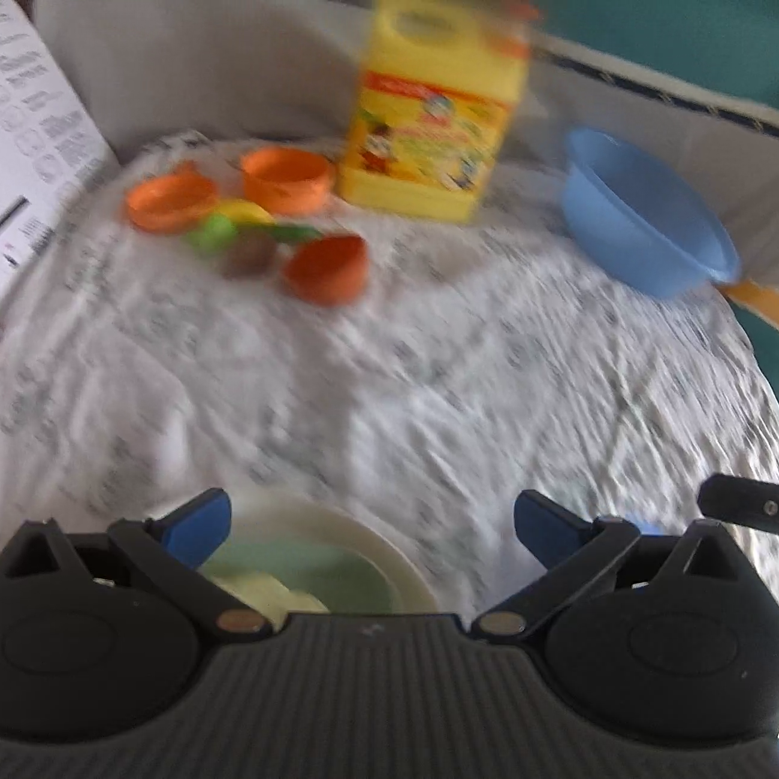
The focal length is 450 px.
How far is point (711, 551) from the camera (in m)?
0.071
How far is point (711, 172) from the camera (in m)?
0.476
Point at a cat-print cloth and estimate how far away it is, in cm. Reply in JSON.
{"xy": [491, 366], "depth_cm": 33.2}
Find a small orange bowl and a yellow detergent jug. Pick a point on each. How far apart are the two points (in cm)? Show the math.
Small orange bowl: at (328, 271), depth ~ 30.6 cm
Yellow detergent jug: at (444, 69), depth ~ 31.9 cm
Gap across the image ~ 22.1 cm
Depth gap = 31.9 - 30.6 = 1.3 cm
Distance = sqrt(gap across the image**2 + depth gap**2) = sqrt(22.1**2 + 1.3**2) = 22.1 cm
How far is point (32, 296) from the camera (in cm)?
29.4
